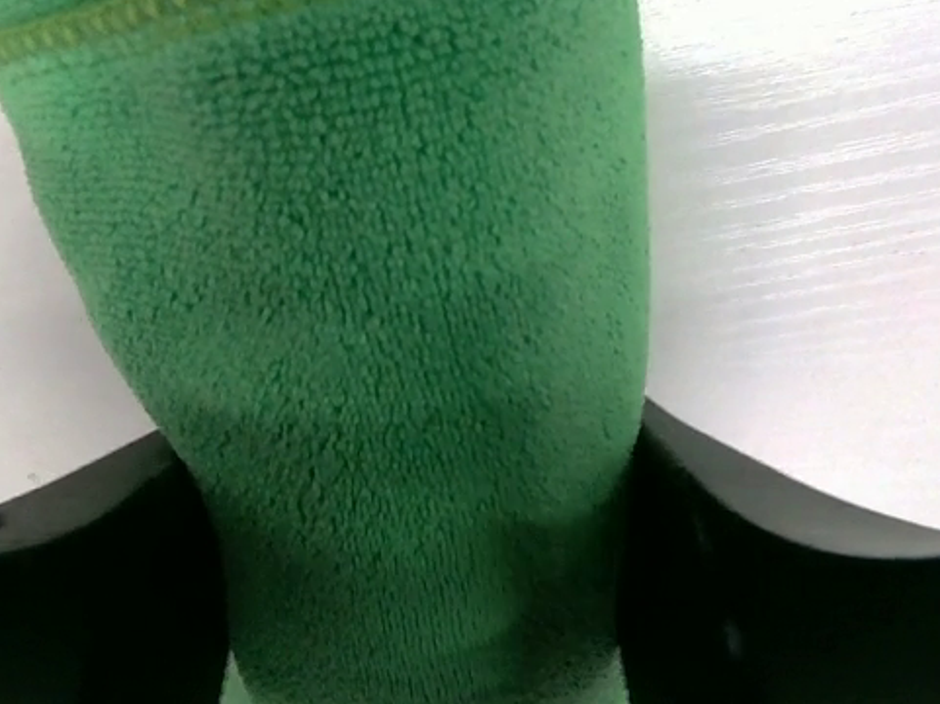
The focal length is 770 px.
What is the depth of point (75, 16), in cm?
7.4
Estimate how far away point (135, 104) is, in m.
0.074
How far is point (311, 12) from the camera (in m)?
0.069
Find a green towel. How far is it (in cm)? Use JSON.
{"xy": [370, 405], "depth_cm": 8.2}
